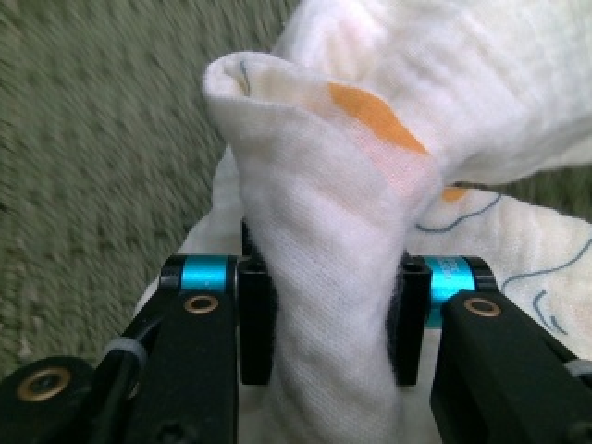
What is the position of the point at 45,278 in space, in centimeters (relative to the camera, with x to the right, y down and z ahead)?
(-9.1, 2.1, 14.1)

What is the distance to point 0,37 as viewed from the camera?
158 millimetres

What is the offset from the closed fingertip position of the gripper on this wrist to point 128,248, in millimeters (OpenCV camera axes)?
(-66, 2, 30)

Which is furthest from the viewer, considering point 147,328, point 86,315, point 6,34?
point 6,34

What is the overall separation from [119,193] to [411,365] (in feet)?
0.389

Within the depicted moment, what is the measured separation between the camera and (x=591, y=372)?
2.48 inches

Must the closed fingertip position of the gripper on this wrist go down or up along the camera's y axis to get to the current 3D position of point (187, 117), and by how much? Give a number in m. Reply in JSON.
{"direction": "up", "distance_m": 0.048}

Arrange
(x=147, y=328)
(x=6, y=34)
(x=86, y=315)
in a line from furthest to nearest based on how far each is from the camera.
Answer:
1. (x=6, y=34)
2. (x=86, y=315)
3. (x=147, y=328)

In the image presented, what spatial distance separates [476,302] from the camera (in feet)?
0.254

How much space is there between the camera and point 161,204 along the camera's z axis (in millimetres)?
148

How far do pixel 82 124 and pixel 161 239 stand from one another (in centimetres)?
5.8

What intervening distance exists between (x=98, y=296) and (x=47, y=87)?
89 mm

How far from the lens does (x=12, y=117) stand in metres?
0.154

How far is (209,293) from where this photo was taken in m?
0.075

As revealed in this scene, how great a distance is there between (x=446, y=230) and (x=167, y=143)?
0.344 feet

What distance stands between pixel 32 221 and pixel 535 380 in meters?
0.161

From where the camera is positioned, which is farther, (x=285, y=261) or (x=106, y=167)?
(x=106, y=167)

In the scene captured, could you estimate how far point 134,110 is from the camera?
156 mm

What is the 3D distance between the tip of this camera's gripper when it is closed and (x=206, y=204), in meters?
0.053

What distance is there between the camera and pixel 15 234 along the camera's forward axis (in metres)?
0.144

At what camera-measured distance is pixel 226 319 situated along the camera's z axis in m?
0.067

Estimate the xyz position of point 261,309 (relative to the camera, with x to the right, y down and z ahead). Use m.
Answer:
(-0.007, 0.018, 0.082)

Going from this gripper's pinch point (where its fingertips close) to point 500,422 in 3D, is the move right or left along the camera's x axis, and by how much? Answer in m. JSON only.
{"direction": "right", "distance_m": 0.023}

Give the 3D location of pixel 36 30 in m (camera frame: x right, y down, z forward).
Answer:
(-0.110, -0.081, 0.164)

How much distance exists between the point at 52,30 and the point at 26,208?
78mm

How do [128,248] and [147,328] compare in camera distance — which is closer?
[147,328]

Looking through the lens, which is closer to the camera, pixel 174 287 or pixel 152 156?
pixel 174 287
